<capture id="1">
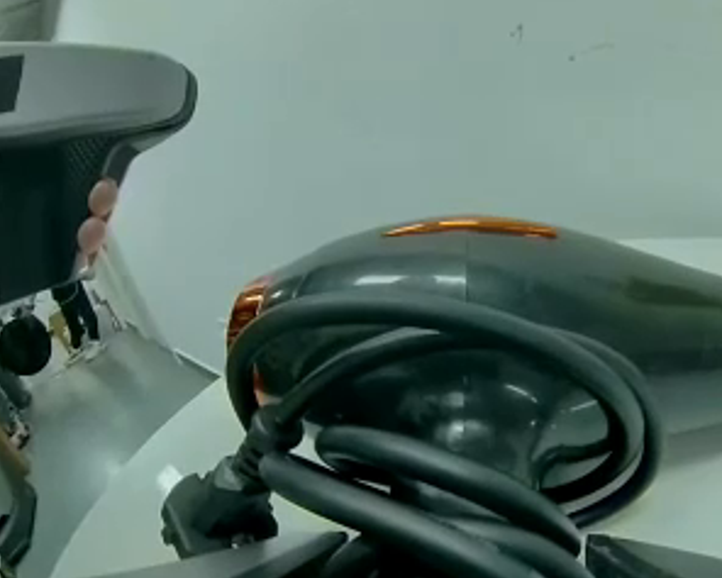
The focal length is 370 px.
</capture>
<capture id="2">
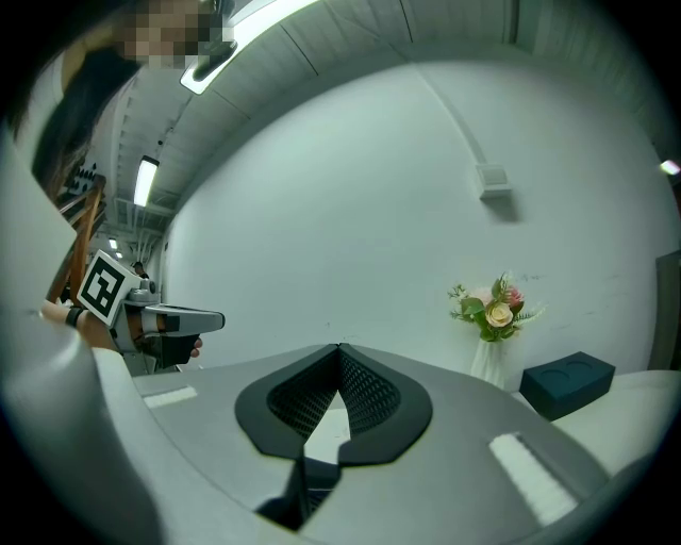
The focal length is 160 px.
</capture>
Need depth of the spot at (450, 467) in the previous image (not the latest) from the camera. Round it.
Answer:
Around 3 inches.
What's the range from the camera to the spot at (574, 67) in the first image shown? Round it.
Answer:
Around 12 inches.
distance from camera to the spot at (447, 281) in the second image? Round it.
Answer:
Around 14 inches.
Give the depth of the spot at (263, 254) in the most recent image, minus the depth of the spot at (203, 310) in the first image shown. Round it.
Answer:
-33 inches.
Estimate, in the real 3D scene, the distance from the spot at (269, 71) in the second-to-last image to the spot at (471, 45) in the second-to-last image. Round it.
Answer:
Around 16 inches.
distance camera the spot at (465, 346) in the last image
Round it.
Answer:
Around 12 inches.
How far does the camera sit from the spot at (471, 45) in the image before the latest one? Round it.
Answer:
Around 15 inches.
